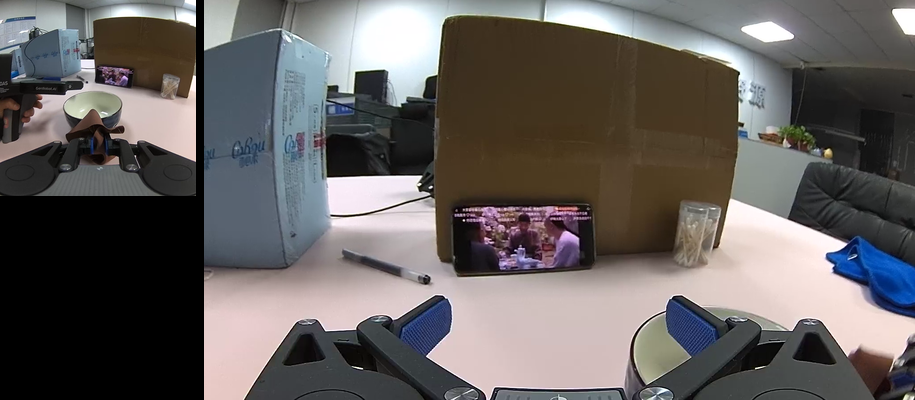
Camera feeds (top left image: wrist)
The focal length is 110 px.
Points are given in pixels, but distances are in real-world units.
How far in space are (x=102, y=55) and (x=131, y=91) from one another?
19.6cm

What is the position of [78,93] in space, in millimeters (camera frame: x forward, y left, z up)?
(402, 72, 18)

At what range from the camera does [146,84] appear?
416 millimetres

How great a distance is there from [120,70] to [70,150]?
40.5 cm

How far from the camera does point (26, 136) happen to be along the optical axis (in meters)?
0.208

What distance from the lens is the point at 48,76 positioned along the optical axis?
25.70 inches

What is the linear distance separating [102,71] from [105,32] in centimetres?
16.9

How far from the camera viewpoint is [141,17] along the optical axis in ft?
1.033

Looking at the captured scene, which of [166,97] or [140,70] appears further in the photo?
[140,70]

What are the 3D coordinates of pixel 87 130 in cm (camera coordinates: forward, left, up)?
(12.1, 1.1, -3.6)

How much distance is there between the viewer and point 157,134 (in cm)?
20.1

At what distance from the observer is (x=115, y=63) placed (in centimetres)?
44.7

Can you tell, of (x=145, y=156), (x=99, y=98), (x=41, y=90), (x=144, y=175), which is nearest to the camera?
(x=144, y=175)

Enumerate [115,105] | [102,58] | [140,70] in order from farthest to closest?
[102,58]
[140,70]
[115,105]

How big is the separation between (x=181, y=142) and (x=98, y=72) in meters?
0.405

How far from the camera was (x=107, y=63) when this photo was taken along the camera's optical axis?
0.463m

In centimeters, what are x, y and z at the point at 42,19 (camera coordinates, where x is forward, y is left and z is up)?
(236.0, 156.4, 226.2)

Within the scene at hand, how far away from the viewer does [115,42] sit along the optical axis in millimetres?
406

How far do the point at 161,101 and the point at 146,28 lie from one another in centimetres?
26.7

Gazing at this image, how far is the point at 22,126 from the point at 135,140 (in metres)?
0.244

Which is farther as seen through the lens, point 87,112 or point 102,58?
point 102,58

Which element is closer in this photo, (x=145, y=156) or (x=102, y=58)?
(x=145, y=156)

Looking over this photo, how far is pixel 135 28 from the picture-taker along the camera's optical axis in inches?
13.55
